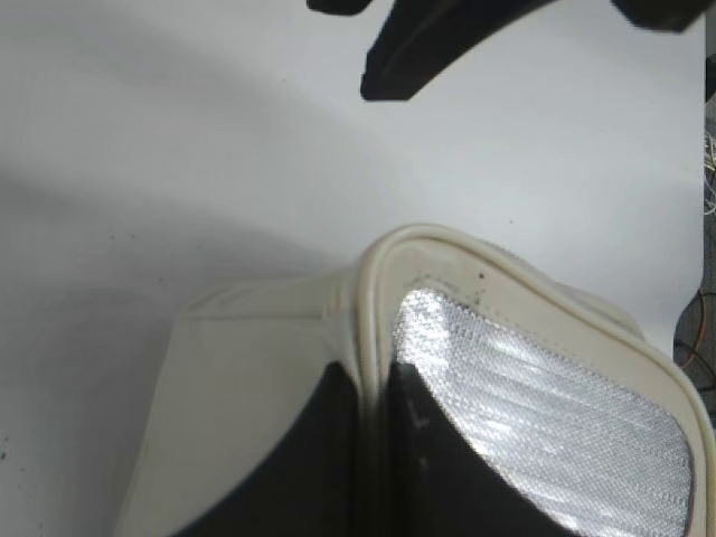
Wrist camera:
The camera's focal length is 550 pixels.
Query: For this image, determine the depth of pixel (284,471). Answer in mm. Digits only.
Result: 77
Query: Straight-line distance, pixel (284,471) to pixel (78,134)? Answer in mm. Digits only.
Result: 253
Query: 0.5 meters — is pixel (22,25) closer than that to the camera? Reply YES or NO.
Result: YES
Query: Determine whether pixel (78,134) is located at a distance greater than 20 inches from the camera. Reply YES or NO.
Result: NO
